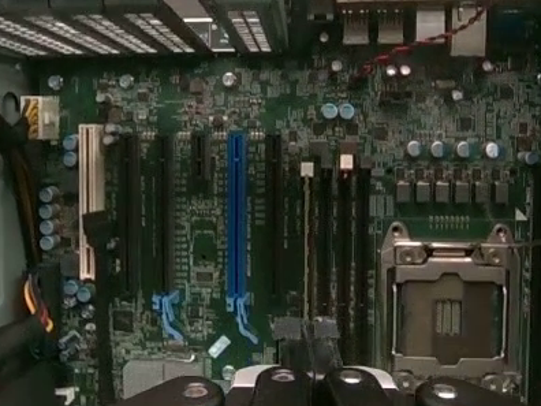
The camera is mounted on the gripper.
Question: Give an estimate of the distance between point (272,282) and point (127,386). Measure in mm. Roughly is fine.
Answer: 103 millimetres

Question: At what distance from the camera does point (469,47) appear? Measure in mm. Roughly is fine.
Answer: 261 millimetres

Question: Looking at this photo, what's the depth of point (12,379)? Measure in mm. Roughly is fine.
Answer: 266 millimetres

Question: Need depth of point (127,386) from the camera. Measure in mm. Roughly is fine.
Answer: 312 millimetres

